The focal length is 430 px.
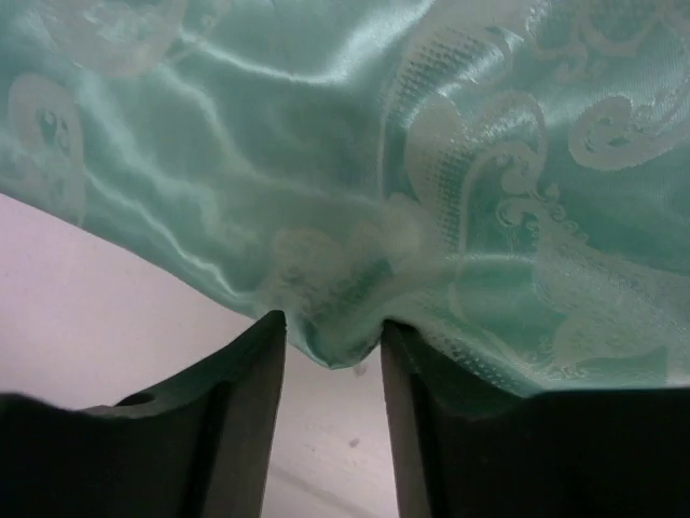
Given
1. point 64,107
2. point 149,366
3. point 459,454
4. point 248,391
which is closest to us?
point 459,454

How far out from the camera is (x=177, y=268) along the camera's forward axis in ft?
0.651

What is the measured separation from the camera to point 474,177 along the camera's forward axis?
5.85 inches

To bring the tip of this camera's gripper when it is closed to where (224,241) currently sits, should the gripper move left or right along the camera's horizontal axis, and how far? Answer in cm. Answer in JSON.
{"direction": "left", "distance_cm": 4.8}

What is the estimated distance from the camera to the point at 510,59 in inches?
5.34

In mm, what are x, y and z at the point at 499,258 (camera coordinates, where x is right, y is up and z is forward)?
(52, 1, 146)

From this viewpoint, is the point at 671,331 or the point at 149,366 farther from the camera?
the point at 149,366

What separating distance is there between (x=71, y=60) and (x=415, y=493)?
0.702 feet

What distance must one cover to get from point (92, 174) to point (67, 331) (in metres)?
0.103

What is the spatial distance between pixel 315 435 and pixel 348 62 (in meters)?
0.179

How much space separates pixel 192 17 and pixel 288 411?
186 mm

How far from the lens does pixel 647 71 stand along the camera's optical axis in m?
0.128

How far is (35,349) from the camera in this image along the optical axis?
0.257 meters

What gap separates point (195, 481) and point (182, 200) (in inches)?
5.79

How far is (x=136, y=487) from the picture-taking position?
5.2 centimetres

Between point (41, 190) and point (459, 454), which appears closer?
point (459, 454)

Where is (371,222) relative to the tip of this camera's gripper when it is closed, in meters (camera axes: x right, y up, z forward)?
(0.014, 0.034, 0.012)

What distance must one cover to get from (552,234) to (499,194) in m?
0.023

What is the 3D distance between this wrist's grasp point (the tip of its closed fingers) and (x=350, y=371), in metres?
0.065

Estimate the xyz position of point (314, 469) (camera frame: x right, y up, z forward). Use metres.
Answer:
(-0.018, -0.114, 0.234)

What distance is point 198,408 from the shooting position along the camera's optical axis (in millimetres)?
68

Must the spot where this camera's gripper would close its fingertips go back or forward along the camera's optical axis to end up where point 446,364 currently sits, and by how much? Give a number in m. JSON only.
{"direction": "back", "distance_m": 0.056}

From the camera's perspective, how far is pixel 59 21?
0.577ft

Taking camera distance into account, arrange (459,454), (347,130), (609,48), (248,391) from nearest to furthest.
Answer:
(459,454) → (248,391) → (609,48) → (347,130)

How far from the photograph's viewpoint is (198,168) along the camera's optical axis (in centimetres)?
18.2

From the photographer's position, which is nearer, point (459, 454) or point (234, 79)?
point (459, 454)

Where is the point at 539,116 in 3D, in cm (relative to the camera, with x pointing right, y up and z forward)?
(6.3, 4.8, 13.9)
